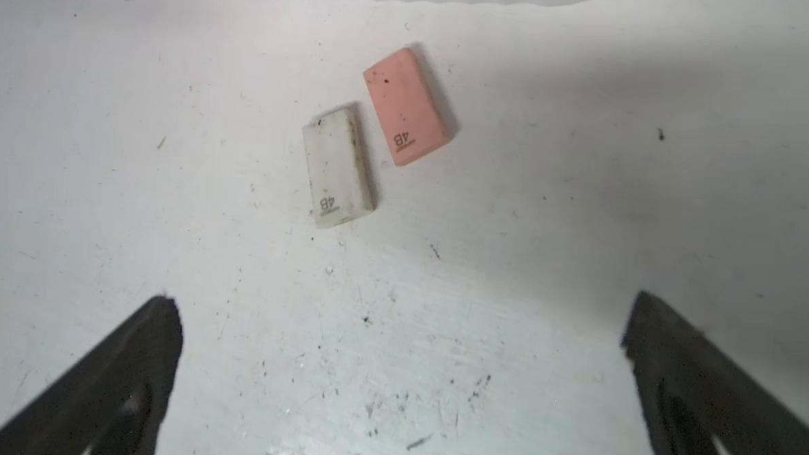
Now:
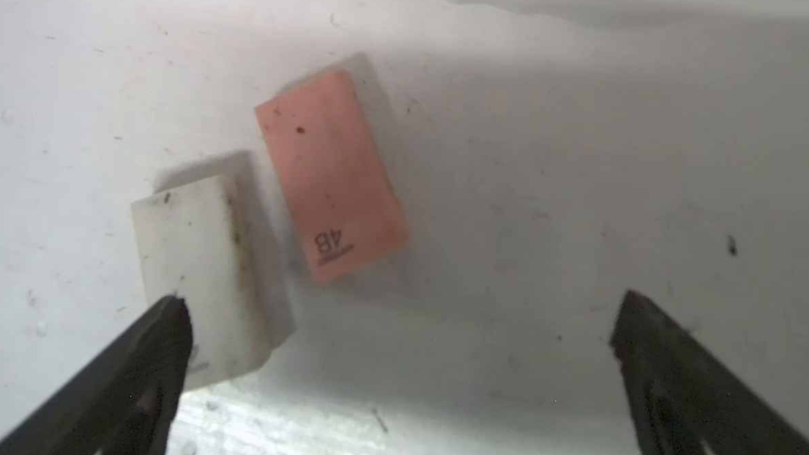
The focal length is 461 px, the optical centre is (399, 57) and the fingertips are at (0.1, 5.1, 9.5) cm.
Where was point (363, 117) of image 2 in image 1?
[420, 71]
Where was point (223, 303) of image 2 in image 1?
[346, 175]
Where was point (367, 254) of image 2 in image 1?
[423, 144]
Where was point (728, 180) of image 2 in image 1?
[654, 92]
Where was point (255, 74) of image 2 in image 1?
[364, 60]
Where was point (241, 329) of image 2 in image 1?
[356, 189]
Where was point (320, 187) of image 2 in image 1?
[397, 110]
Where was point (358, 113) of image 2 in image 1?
[417, 69]
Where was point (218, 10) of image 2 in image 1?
[346, 28]
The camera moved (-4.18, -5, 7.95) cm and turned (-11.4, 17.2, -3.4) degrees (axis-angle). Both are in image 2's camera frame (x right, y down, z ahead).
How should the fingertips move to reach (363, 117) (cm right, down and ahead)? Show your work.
In image 1: (420, 71)
Lens distortion: small
Without the rotation = (420, 71) rotated by (11.4, -17.2, 3.4) degrees = (280, -26)
Shift in y = -26 - 117 = -143 px
Pixels from centre = -26 - 57 = -83 px
Depth = (focal length * move down - pixels from centre * move ahead) / shift = (461 * (-5) - (-83) * 7.95) / (-143) = (-2305 - (-659.85)) / (-143) = -1645.15 / (-143) = 11.5 cm
Right of the camera = (x - centre x) * depth / focal length = (363 - 399) * 11.5 / 461 = -0.9 cm
Down from the camera = (y - centre y) * depth / focal length = (117 - 57) * 11.5 / 461 = 1.5 cm
From the fingertips = (right, down, depth) - fingertips = (-0.9, 1.5, 11.5) - (0.1, 5.1, 9.5) = (-1.0, -3.6, 2.0) cm
Between the fingers? no
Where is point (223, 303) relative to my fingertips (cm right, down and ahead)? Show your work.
In image 1: (346, 175)
Lens distortion: small
Without the rotation = (346, 175) rotated by (11.4, -17.2, 3.4) degrees = (195, 78)
Shift in y = 78 - 303 = -225 px
Pixels from centre = 78 - 57 = 21 px
Depth = (focal length * move down - pixels from centre * move ahead) / shift = (461 * (-5) - 21 * 7.95) / (-225) = (-2305 - 166.95) / (-225) = -2471.95 / (-225) = 11.0 cm
Right of the camera ≈ -4.2 cm
Down from the camera ≈ 5.5 cm
From the fingertips = (right, down, depth) - fingertips = (-4.2, 5.5, 11.0) - (0.1, 5.1, 9.5) = (-4.3, 0.4, 1.5) cm
Between the fingers? maybe
